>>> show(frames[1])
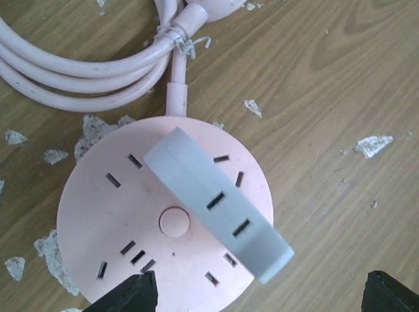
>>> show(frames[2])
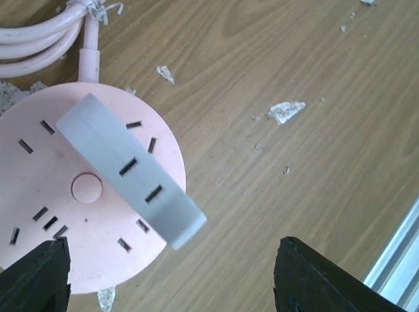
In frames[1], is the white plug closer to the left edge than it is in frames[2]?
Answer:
No.
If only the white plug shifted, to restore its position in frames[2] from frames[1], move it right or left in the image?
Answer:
Left.
